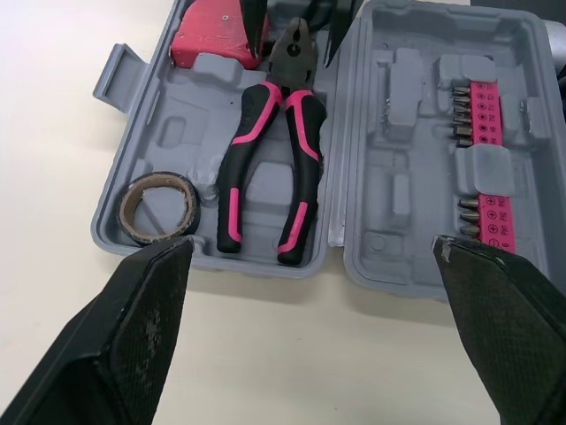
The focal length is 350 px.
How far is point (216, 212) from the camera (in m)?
0.190
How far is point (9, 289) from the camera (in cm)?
18.0
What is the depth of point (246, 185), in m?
0.195
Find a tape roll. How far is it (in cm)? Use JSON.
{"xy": [162, 179], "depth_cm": 18.9}
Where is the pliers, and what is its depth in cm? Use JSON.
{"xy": [294, 55], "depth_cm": 21.3}
